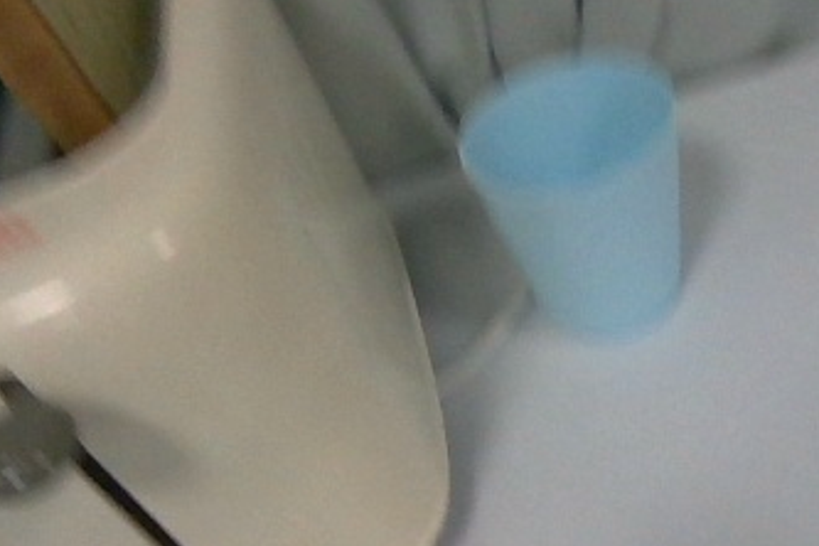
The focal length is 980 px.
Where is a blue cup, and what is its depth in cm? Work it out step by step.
Position in the image: (569, 148)
Opposite edges: (566, 60), (574, 331)
Size in pixels = √((574 − 566)² + (331 − 60)²) = 271 px
Actual size ≈ 11.1 cm
Distance = focal length × actual size / size in pixels = 980 × 11.1 / 271 = 40.1 cm
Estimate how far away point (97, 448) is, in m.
0.244
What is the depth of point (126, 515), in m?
0.255
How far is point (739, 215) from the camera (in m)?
0.475
